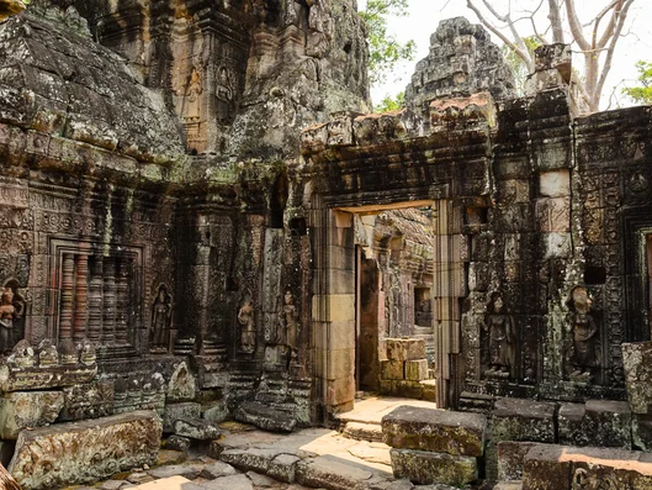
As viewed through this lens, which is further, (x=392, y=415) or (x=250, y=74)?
(x=250, y=74)

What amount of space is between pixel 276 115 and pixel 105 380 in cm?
412

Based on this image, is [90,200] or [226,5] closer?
[90,200]

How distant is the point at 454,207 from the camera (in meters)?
6.81

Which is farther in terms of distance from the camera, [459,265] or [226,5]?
[226,5]

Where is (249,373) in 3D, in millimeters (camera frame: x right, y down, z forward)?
(-1016, 1705, 8028)

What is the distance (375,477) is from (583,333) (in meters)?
2.49

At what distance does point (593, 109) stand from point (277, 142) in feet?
33.3

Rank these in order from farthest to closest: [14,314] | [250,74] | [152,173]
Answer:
[250,74], [152,173], [14,314]

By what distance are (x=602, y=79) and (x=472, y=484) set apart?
1284cm

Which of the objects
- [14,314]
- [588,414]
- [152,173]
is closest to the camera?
[588,414]

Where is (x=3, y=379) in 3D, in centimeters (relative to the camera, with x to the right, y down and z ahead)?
(-299, 124, 561)

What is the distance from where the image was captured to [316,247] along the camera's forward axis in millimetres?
7787

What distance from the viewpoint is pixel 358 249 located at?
916 centimetres

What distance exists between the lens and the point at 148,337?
25.5ft

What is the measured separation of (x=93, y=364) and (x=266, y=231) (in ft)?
9.57

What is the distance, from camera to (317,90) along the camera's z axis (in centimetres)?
885

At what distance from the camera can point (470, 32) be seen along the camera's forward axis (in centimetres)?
1636

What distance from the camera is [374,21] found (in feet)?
64.6

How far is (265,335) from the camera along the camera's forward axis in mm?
7982

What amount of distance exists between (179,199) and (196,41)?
233 cm

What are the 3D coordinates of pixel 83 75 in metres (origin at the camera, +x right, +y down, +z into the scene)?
(-2.99, -2.08, 7.46)

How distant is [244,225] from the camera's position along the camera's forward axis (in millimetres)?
8287
